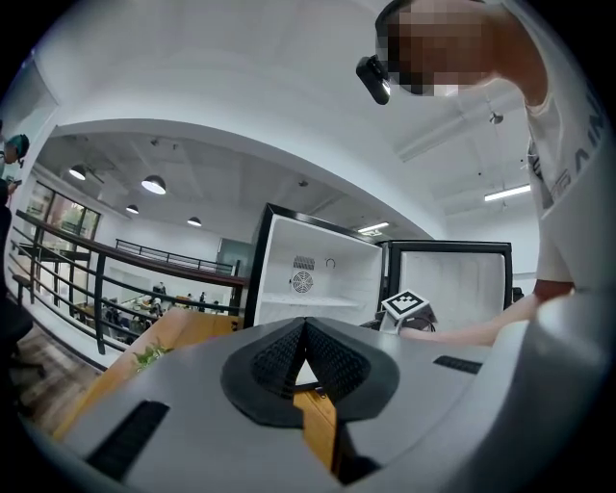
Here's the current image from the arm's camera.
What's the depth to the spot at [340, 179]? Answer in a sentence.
It's 1.54 meters away.

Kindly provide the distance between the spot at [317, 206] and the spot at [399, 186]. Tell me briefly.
About 2.14 meters apart.

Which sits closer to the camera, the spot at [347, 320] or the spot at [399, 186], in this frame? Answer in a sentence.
The spot at [347, 320] is closer.

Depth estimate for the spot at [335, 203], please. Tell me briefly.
Around 3.58 meters.

